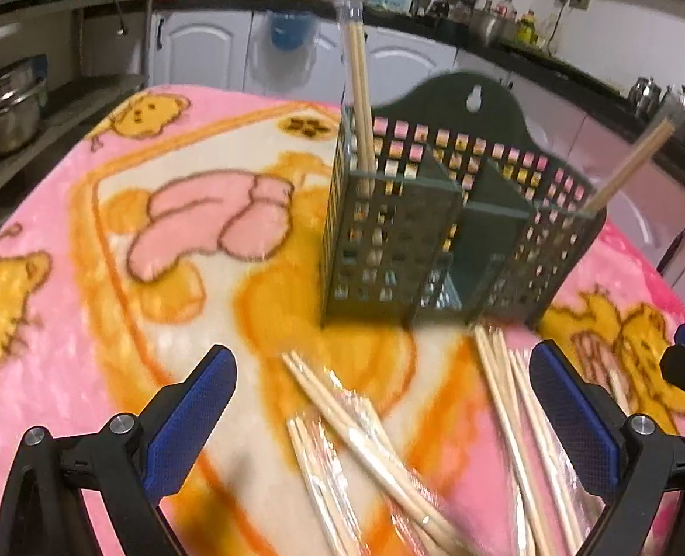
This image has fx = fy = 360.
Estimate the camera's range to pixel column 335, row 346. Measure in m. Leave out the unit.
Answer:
0.224
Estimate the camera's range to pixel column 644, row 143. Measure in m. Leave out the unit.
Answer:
0.150
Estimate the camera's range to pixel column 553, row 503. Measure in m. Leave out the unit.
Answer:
0.154
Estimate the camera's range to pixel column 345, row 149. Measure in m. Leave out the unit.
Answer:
0.178
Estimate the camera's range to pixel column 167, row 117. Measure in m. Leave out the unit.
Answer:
0.449
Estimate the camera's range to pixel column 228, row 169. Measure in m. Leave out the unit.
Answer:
0.362
